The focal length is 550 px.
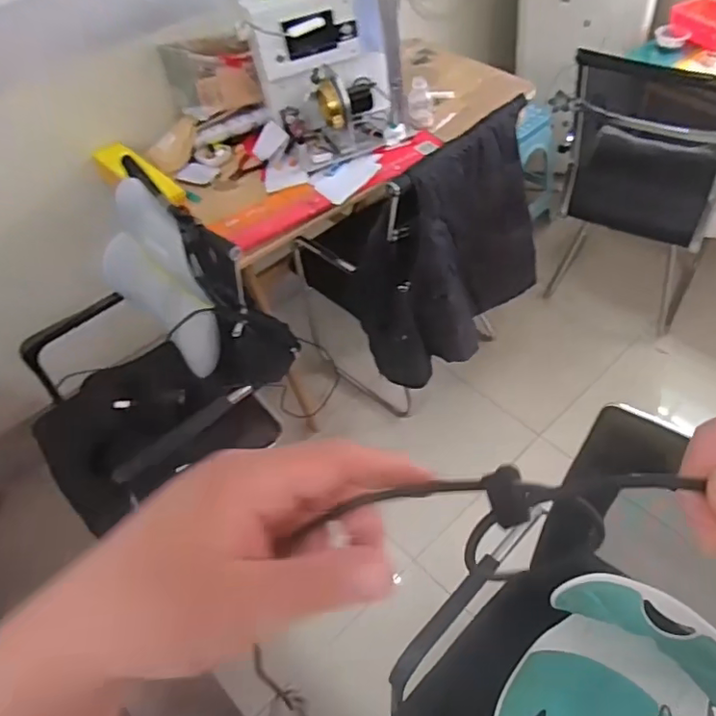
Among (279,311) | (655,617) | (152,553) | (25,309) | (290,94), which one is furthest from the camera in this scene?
(25,309)

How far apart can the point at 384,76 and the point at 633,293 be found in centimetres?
105.5

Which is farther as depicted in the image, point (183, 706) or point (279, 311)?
point (279, 311)

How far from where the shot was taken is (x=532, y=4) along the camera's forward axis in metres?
2.041

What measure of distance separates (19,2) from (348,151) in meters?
0.825

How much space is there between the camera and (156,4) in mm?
1646

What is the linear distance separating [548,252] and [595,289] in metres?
0.217

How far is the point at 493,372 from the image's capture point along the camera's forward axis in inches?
79.05

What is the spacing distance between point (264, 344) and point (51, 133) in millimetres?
1173

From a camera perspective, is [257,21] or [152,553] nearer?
[152,553]

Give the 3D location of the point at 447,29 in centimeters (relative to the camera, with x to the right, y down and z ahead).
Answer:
(36.6, -120.9, 222.0)

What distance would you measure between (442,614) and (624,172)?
141.1 cm

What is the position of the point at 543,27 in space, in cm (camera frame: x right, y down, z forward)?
(68.4, -116.0, 206.0)

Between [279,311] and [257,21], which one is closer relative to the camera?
[257,21]

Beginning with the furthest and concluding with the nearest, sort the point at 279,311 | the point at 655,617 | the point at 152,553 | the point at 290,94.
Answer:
the point at 279,311
the point at 290,94
the point at 655,617
the point at 152,553

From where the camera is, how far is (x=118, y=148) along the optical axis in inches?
60.53

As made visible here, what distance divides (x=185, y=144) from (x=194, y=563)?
1.633 m

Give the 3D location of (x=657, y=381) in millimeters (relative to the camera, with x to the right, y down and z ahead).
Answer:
(1109, 92, 1886)

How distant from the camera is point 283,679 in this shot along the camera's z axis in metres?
1.382

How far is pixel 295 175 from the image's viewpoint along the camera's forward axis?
1.600m

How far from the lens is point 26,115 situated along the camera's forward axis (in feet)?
6.076

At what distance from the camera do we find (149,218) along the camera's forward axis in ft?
4.198

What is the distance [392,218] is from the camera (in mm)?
1227
